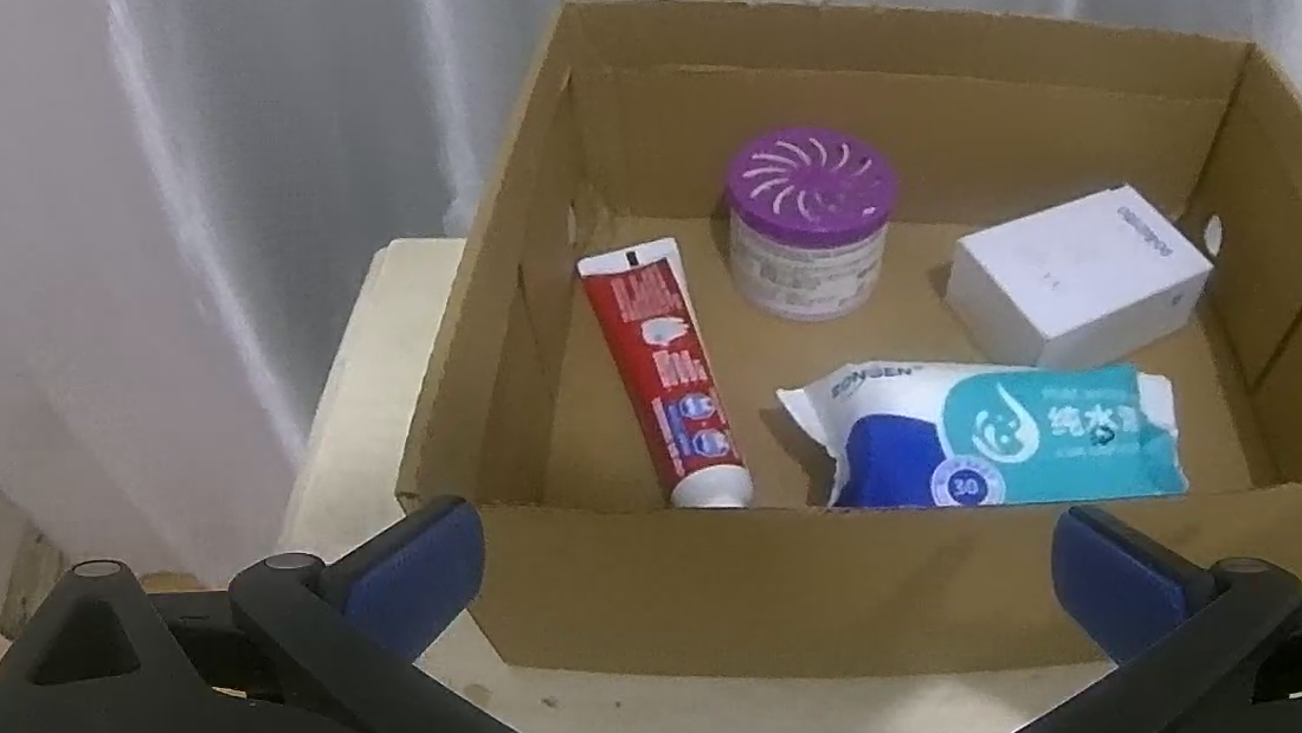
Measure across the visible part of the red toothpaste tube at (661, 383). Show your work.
Real size: about 2.8 cm
Edges: (628, 394), (710, 367)
Size in the image = sqrt((710 - 628)^2 + (394 - 367)^2) = 86 px
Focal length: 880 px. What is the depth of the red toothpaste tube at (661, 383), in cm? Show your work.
Distance = focal length * real size / size in the image = 880 * 2.8 / 86 = 28.7 cm
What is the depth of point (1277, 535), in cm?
18.7
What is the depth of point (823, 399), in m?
0.257
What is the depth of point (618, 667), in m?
0.235
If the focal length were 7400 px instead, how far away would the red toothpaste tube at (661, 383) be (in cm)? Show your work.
Distance = focal length * real size / size in the image = 7400 * 2.8 / 86 = 240.9 cm
